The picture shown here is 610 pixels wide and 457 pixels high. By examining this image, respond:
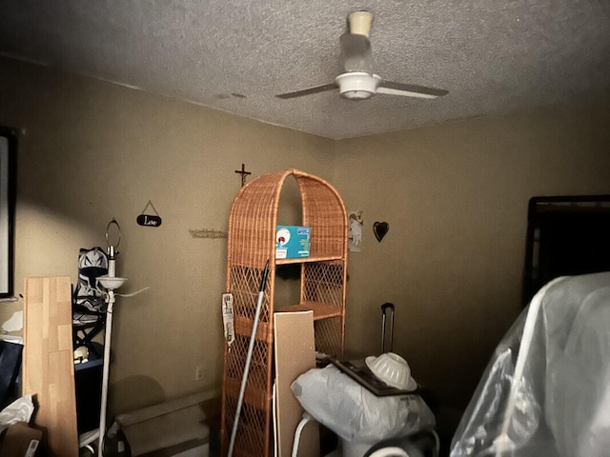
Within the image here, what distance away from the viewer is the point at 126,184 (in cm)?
226

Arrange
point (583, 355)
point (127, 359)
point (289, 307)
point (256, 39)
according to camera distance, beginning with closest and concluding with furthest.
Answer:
point (583, 355) → point (256, 39) → point (127, 359) → point (289, 307)

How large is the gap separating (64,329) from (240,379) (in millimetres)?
961

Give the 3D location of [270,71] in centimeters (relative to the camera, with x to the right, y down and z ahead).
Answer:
(-16, -73, 193)

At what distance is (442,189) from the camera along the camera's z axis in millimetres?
2766

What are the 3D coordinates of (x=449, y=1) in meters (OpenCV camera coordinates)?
(0.44, -0.70, 1.27)

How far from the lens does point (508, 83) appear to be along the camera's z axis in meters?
1.99

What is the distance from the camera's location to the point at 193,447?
223cm

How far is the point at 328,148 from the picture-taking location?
3.41 metres

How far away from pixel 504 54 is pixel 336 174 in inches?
74.3

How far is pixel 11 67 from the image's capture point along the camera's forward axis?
187cm

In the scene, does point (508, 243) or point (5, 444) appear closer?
point (5, 444)

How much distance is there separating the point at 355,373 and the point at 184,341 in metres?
1.15

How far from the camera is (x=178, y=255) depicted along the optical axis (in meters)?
2.49

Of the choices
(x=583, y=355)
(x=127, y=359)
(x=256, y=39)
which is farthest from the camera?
(x=127, y=359)

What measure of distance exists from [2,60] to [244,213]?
4.30 feet

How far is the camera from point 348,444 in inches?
73.2

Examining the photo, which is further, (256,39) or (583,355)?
(256,39)

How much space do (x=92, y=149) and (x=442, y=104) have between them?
6.24 feet

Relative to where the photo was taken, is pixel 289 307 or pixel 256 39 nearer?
pixel 256 39

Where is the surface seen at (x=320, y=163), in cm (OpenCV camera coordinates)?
(13, -53, 336)

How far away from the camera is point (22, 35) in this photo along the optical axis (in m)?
1.64

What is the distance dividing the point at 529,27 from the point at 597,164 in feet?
3.70
